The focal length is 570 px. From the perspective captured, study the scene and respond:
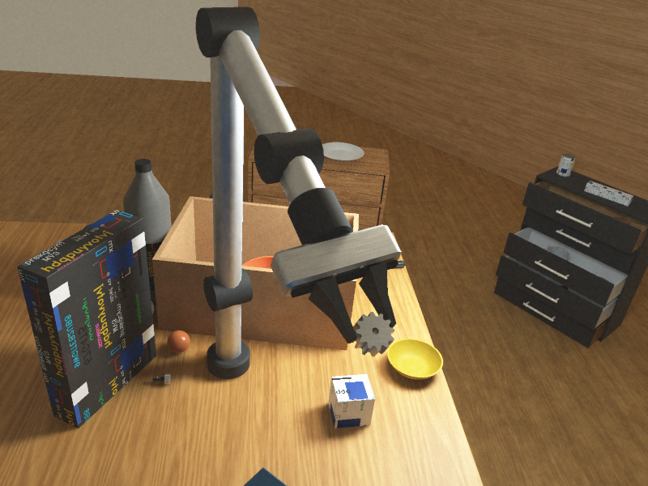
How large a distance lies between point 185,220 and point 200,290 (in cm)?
20.5

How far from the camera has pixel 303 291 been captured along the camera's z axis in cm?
60.9

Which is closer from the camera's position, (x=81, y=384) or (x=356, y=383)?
(x=81, y=384)

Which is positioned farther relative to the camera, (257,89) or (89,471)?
(89,471)

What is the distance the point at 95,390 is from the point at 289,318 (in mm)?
364

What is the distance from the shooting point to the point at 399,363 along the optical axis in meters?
1.114

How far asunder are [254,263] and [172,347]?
0.258 meters

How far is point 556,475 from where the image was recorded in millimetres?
1998

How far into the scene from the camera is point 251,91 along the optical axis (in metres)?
0.706

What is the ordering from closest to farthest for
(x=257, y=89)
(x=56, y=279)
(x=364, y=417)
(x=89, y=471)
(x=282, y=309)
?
(x=257, y=89) → (x=56, y=279) → (x=89, y=471) → (x=364, y=417) → (x=282, y=309)

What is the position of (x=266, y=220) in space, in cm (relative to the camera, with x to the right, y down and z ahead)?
(-12.9, -5.0, 128.5)

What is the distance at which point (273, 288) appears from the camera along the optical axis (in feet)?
3.519

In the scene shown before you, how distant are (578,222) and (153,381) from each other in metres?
2.002

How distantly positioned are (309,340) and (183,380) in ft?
0.825

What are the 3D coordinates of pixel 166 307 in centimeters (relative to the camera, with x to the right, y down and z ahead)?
(-30.8, 12.6, 111.4)

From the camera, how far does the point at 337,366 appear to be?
3.604ft

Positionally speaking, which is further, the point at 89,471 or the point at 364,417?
the point at 364,417

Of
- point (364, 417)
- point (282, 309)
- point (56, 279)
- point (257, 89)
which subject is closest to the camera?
point (257, 89)

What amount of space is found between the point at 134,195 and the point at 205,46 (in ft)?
1.411

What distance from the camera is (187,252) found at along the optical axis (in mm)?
1267

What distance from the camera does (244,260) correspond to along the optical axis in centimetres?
134.6

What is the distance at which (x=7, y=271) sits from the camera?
4.159 ft

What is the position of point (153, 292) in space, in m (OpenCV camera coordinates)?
(-0.355, 0.102, 1.189)
